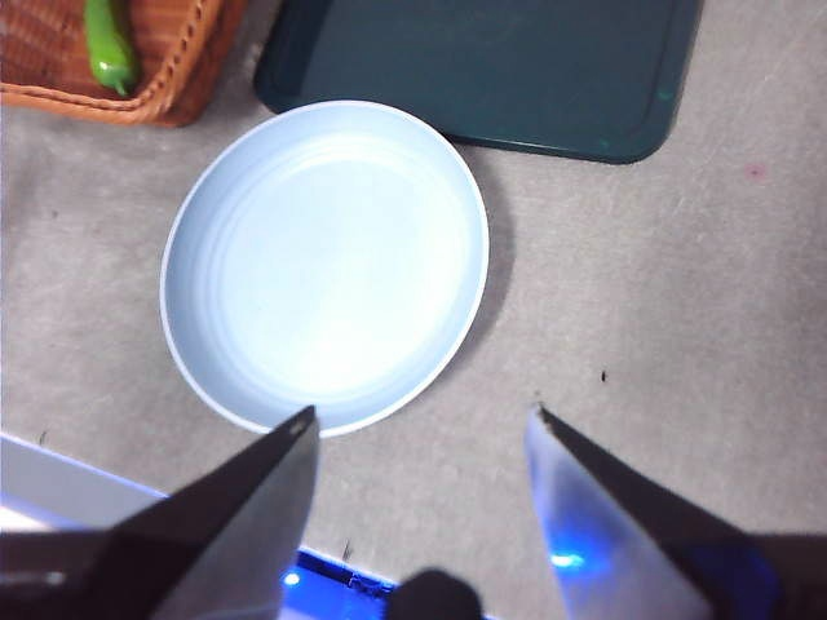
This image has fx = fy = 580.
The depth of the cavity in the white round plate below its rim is 0.025 metres.
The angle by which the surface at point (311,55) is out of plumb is 88 deg.
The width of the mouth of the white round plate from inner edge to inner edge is 0.189 metres.
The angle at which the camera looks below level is 69 deg.
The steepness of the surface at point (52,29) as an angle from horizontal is 69 deg.
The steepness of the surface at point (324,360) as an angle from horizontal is 1 deg.
